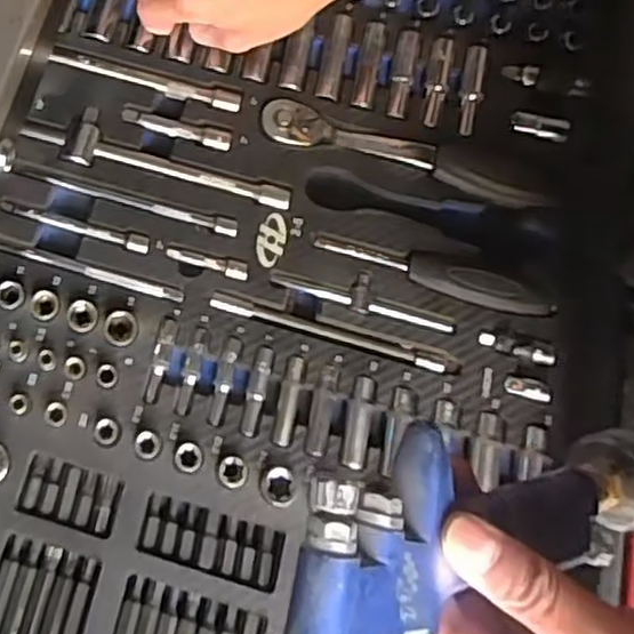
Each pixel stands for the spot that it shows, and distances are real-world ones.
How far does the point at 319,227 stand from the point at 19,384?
0.21 meters

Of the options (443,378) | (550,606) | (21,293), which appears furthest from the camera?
(443,378)

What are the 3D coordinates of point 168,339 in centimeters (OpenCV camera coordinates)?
(-9.1, 1.3, 47.0)

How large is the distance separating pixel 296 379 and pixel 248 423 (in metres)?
0.04

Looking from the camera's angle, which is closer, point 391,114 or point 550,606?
point 550,606

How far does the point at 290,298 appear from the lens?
0.49 metres

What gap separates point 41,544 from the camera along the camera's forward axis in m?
0.45

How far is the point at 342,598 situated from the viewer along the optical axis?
0.26 m

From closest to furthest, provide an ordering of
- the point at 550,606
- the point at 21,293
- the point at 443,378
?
the point at 550,606 < the point at 21,293 < the point at 443,378

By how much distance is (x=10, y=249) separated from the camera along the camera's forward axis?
1.493 ft

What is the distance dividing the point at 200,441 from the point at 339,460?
0.08 metres

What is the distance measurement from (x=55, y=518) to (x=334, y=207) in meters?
0.25

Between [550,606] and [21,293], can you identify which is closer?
[550,606]

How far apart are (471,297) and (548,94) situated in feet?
0.50

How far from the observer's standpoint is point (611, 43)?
0.55 metres

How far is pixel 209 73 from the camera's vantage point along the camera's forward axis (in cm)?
49.4

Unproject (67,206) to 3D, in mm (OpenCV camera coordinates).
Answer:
(-159, -69, 469)

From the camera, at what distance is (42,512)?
445mm

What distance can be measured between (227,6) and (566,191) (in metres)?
0.25

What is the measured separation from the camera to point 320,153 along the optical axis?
1.649 ft

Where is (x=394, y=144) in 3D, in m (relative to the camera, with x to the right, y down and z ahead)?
(0.051, -0.116, 0.516)

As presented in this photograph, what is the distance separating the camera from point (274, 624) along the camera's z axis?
462 millimetres
